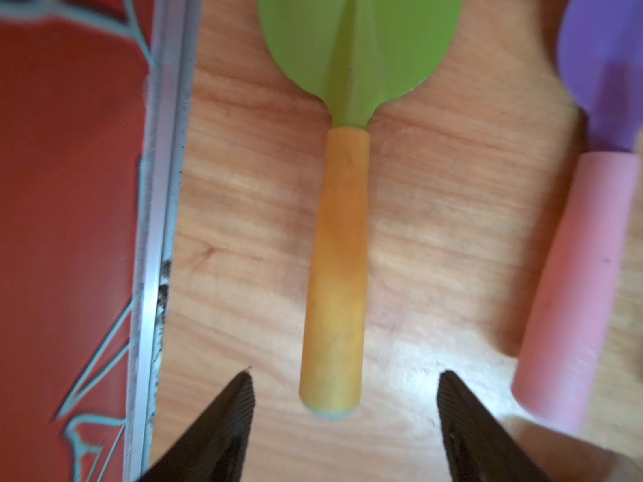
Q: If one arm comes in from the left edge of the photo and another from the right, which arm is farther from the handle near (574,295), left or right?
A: left
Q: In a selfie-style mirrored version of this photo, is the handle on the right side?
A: no
